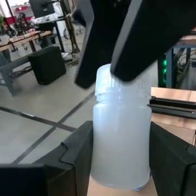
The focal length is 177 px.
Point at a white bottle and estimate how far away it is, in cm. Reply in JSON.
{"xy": [121, 136], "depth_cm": 8.9}
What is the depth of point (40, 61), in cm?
313.7
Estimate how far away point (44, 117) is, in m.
2.362
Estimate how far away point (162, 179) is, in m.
0.079
